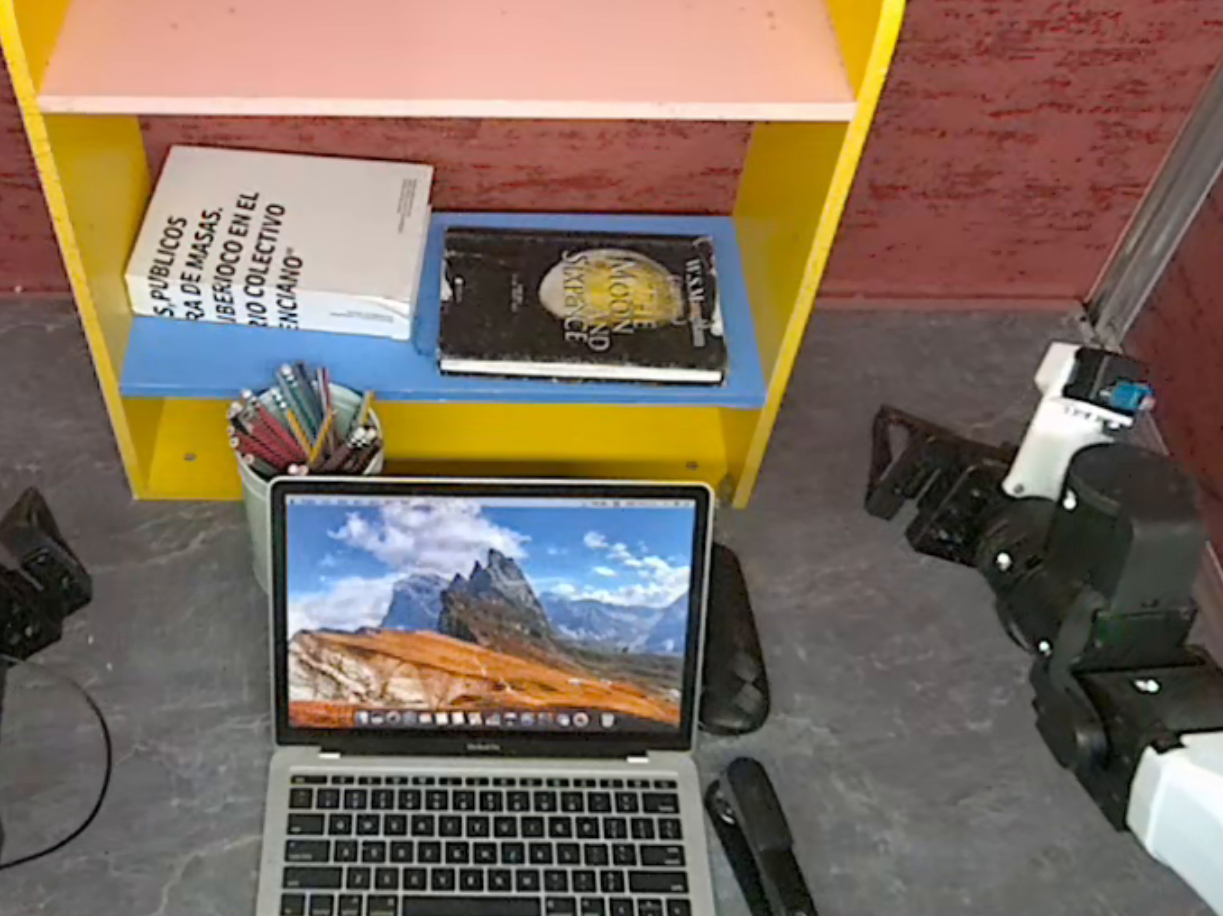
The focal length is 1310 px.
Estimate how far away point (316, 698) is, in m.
0.927
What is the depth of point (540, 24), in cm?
84.4
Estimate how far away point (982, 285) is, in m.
1.258
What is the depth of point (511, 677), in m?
0.926
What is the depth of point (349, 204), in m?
1.044
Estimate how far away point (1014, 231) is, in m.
1.211
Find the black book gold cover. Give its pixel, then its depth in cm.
(516, 305), 101.1 cm
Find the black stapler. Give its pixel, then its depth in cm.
(744, 806), 87.2 cm
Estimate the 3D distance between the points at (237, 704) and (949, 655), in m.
0.547
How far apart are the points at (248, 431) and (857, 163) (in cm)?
44.8
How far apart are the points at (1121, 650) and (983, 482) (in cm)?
12.5
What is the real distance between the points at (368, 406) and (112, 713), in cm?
29.7
